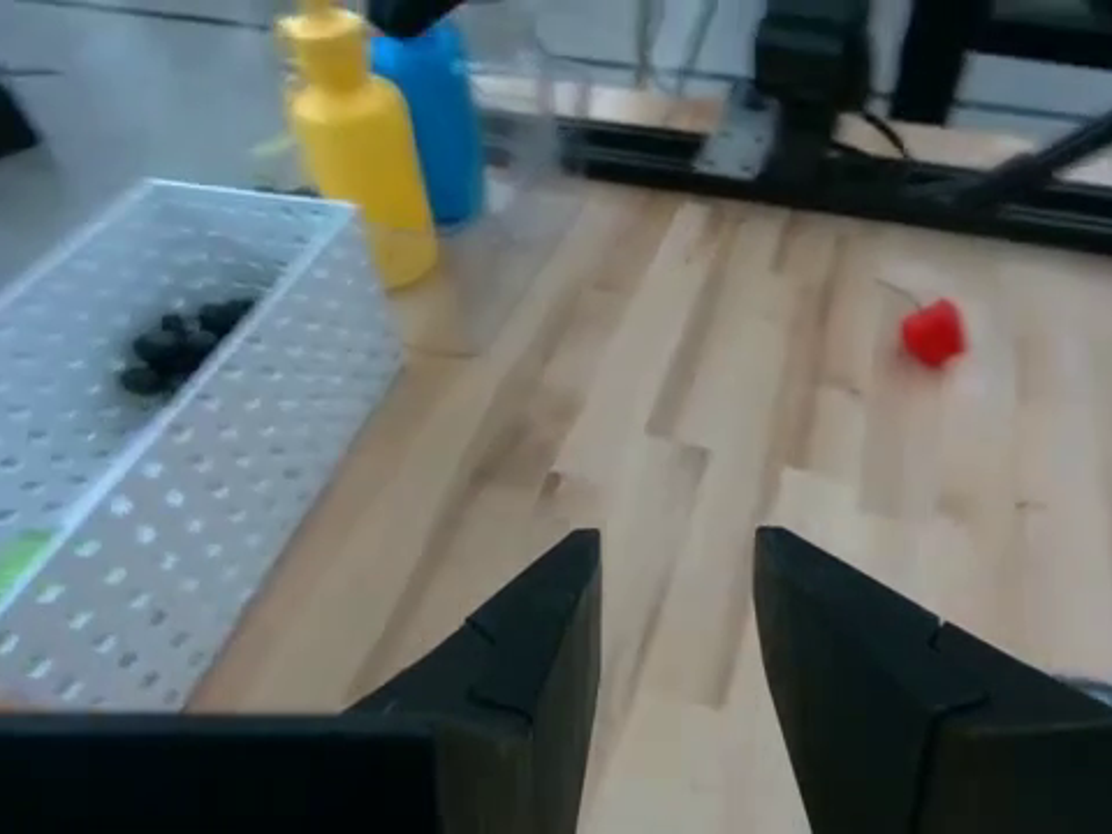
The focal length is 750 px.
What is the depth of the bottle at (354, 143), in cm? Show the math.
Physical span ≈ 7.3 cm
Opposite edges: (304, 162), (408, 123)
Span in the image = √((408 − 304)² + (162 − 123)²) = 111 px
Depth = focal length × physical span / span in the image = 750 × 7.3 / 111 = 49.3 cm
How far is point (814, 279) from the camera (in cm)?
56.6
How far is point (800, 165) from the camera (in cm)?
62.2
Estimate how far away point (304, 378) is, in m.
0.408
